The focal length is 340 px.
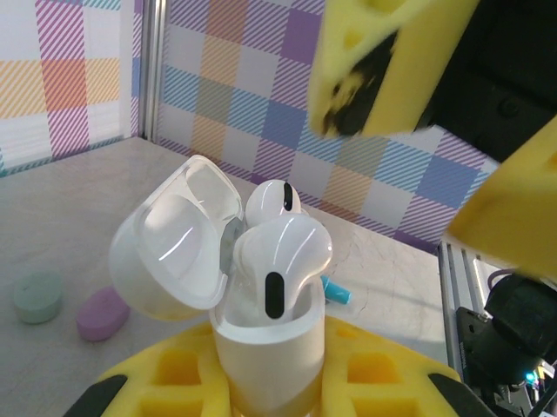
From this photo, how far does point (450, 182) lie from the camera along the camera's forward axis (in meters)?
0.665

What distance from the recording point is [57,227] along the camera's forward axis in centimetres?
47.1

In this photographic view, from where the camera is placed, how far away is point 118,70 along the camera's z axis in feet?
2.380

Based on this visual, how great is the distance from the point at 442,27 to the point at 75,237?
498 millimetres

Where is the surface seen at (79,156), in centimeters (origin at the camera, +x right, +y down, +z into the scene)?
(-37.5, -10.2, 65.7)

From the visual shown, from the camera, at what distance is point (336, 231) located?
2.109ft

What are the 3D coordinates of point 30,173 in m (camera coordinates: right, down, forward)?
(-0.408, -0.061, 0.568)

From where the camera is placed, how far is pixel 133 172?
0.653 m

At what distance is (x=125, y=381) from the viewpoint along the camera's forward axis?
2.30 inches

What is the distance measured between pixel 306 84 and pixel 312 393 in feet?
2.288

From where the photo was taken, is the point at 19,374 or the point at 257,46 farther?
the point at 257,46

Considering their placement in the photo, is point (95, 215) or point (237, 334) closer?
point (237, 334)

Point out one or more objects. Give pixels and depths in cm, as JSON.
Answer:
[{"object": "charging case", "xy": [265, 347], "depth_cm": 5.3}]

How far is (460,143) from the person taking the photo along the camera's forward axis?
632 millimetres

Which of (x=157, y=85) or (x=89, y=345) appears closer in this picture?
(x=89, y=345)

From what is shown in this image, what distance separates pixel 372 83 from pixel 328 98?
15mm

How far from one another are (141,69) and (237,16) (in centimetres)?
25.9

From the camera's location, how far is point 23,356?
1.023ft
